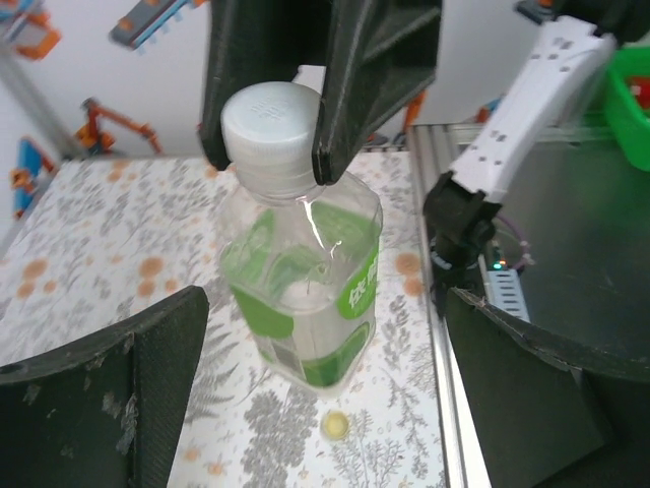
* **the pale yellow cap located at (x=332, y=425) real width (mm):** 33
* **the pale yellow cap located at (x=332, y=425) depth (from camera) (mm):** 470
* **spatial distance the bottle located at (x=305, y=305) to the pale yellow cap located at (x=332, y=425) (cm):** 38.0
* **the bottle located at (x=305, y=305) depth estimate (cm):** 14.2
